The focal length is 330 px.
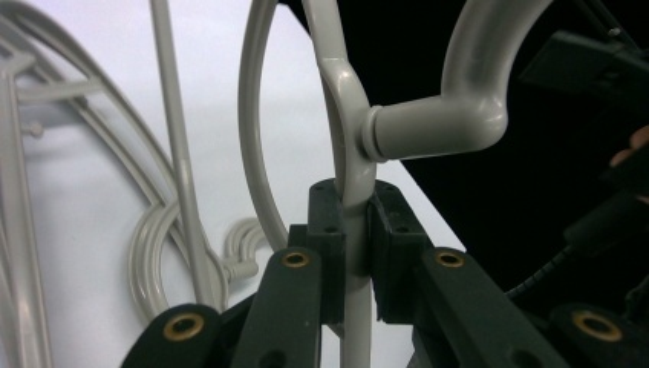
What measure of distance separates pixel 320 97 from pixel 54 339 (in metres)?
0.40

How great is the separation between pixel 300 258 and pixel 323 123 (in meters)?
0.40

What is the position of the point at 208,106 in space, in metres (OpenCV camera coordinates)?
(-0.115, -0.077, 0.331)

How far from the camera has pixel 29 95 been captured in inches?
8.24

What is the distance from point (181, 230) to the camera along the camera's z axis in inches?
9.64

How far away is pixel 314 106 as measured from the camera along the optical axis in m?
0.47

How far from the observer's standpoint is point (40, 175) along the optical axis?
0.20 m

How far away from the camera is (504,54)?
6.9 cm

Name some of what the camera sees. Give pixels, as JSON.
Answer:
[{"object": "grey plastic hanger", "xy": [348, 138]}]

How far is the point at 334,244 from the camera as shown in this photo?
77mm

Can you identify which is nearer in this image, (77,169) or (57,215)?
(57,215)

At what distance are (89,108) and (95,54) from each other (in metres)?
0.07

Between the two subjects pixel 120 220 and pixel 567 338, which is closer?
pixel 567 338

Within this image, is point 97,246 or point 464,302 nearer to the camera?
point 464,302

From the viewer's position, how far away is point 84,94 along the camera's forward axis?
9.20 inches

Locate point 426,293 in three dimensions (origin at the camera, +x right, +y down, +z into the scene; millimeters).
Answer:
(21, 22, 67)

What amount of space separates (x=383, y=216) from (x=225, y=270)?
19.7cm

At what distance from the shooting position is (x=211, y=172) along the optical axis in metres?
0.29
